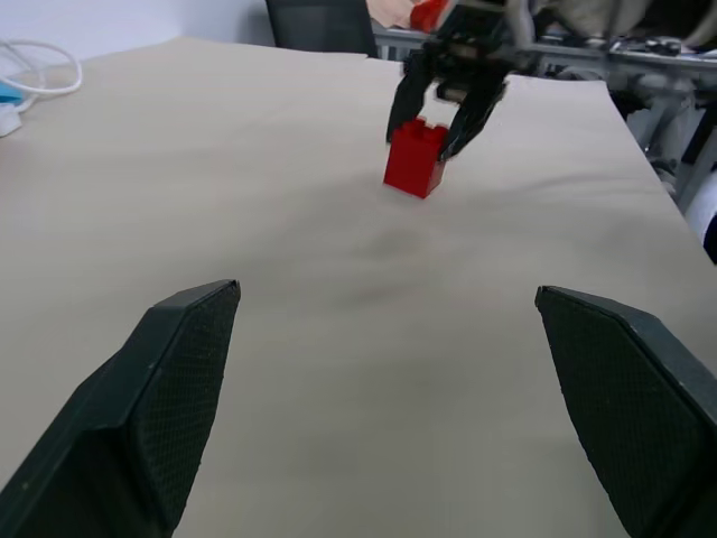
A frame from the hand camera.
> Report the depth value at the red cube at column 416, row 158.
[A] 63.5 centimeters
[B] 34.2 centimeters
[B] 34.2 centimeters
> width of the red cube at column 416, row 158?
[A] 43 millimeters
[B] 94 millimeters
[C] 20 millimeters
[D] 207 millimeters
[A] 43 millimeters
